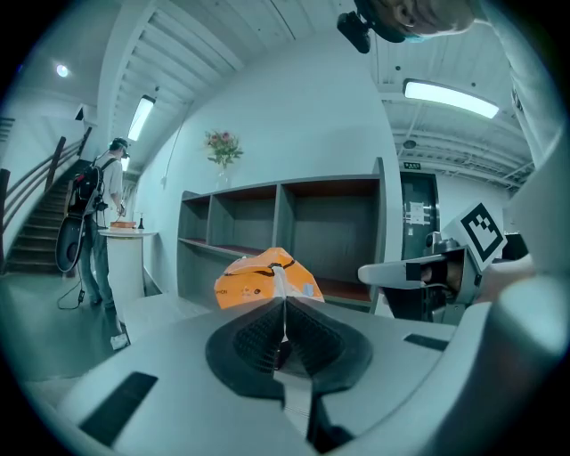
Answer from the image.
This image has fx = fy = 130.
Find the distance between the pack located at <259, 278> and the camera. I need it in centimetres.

Around 12.4 centimetres.

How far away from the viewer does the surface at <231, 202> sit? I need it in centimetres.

Around 57.8 centimetres.

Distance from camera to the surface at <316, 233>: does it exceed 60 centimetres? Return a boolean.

False

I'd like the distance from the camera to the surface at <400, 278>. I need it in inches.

Around 4.7 inches.

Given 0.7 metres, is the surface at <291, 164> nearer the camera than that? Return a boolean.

True

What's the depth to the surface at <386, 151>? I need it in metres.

Around 0.340 metres.

